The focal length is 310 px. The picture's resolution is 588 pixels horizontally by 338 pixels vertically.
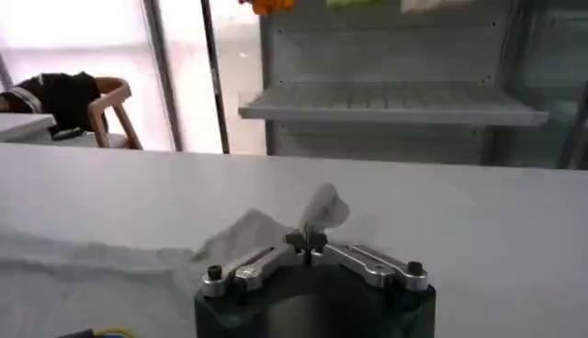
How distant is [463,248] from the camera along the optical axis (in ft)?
0.880

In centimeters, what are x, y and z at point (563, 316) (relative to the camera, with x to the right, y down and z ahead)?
(18.1, 9.6, 20.5)

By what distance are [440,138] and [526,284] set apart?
1.114 m

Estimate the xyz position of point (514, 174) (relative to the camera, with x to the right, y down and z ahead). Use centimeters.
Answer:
(28.0, 0.0, 38.8)

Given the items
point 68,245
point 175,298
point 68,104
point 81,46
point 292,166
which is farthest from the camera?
point 81,46

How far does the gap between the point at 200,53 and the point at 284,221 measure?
1538 millimetres

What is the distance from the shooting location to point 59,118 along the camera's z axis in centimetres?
158.1

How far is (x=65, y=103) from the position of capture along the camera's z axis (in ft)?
5.127

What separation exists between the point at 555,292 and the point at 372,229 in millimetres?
144

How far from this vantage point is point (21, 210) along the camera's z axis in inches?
14.22

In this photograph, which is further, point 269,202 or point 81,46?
point 81,46

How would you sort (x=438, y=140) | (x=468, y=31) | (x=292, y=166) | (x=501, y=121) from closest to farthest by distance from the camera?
(x=292, y=166) → (x=501, y=121) → (x=468, y=31) → (x=438, y=140)

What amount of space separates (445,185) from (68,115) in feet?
6.151

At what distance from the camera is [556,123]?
0.805m

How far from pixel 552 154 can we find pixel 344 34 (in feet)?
2.644

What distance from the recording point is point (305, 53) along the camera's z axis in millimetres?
1256

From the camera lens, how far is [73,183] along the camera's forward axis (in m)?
0.423

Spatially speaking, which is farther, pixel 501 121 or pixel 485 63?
pixel 485 63

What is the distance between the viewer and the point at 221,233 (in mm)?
288

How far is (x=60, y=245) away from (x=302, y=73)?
1.146 m

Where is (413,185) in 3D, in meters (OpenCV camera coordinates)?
(0.144, 0.013, 0.376)

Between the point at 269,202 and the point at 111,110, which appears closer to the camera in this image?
the point at 269,202

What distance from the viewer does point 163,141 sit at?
6.337 feet
